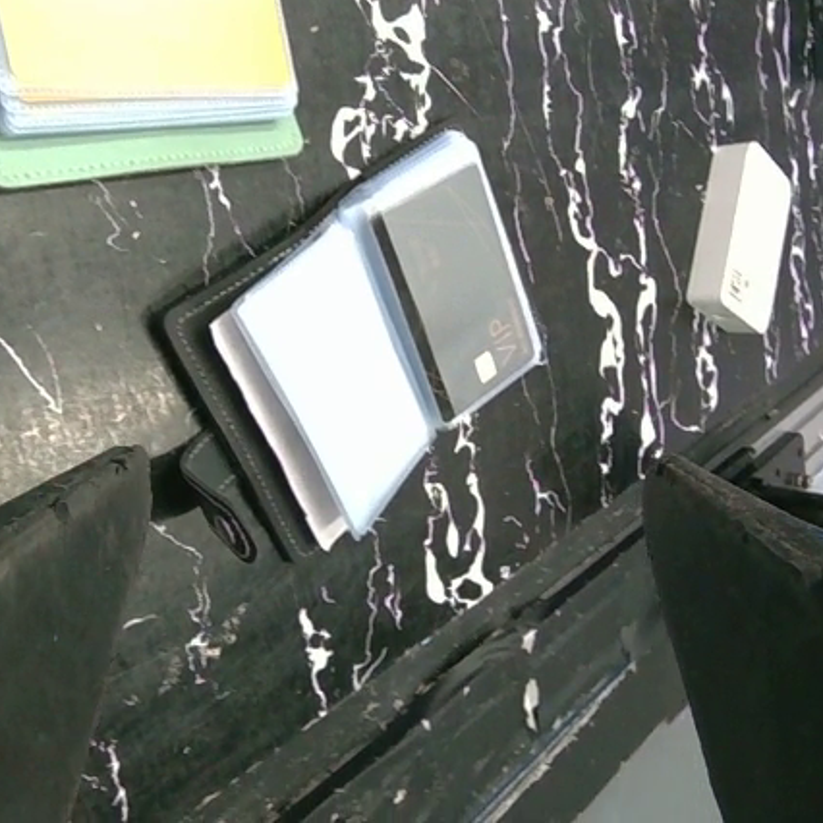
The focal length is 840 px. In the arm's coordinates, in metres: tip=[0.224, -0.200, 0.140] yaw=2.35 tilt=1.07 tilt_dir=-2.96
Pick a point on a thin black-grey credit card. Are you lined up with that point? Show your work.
Thin black-grey credit card: pixel (441, 238)
Spot straight below the gripper: (78, 408)
Error right in the image ≈ 0.126 m
Error up in the image ≈ 0.055 m
Image right, in the arm's axes = (cos(yaw), sin(yaw)) = (cos(2.35), sin(2.35)) = (-0.703, 0.711)
Image up, in the arm's axes = (-sin(yaw), cos(yaw)) = (-0.711, -0.703)
Move = error right · image right + error up · image up = 0.126 · (-0.703, 0.711) + 0.055 · (-0.711, -0.703) = (-0.128, 0.051) m
New position = tip + move = (0.224, -0.200) + (-0.128, 0.051) = (0.096, -0.149) m
Length of the move = √((-0.128)² + 0.051²) = 0.138 m
Lined up (within 0.02 m)? 0.138 ≥ 0.02, so no
